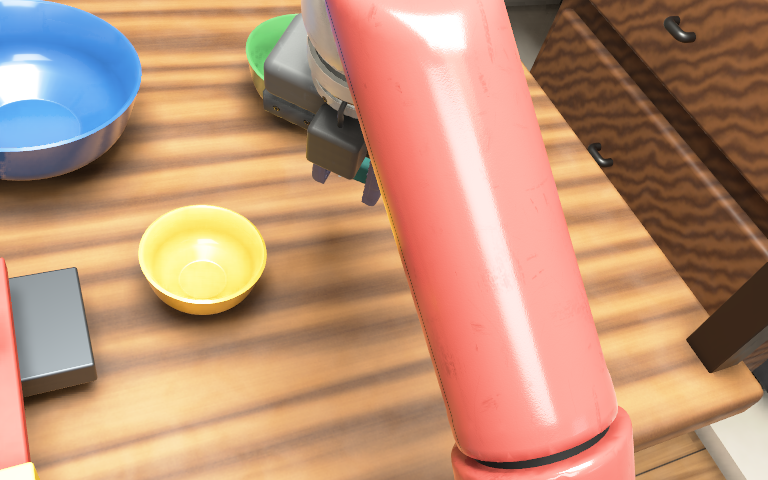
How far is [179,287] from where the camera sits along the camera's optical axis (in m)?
0.534

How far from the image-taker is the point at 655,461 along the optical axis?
57.51 inches

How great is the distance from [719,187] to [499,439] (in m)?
0.986

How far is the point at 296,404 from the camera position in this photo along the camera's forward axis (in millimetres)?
504

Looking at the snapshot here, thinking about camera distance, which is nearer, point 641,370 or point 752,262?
point 641,370

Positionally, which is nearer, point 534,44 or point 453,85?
point 453,85

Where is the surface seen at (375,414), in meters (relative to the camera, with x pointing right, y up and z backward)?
(-0.006, -0.125, -0.512)

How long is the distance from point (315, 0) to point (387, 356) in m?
0.300

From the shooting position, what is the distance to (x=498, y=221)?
0.940ft

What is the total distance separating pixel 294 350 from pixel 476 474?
0.800 ft

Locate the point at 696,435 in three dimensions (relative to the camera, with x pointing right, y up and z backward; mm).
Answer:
(667, -418, -1522)

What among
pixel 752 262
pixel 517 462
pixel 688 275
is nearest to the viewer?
pixel 517 462

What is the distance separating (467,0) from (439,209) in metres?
0.085

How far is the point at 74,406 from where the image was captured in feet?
1.539

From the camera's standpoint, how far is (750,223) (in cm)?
110.1

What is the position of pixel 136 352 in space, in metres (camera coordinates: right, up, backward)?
(-0.174, -0.079, -0.502)

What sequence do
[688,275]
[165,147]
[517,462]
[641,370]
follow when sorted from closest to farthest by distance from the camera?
[517,462] < [641,370] < [165,147] < [688,275]

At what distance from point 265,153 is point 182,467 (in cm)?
29.6

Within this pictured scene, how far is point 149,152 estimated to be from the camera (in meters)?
0.620

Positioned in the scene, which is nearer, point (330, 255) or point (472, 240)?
point (472, 240)

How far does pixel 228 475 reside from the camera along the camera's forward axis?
0.463m

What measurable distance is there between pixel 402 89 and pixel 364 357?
29.5 centimetres

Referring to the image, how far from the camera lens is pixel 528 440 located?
29.5cm
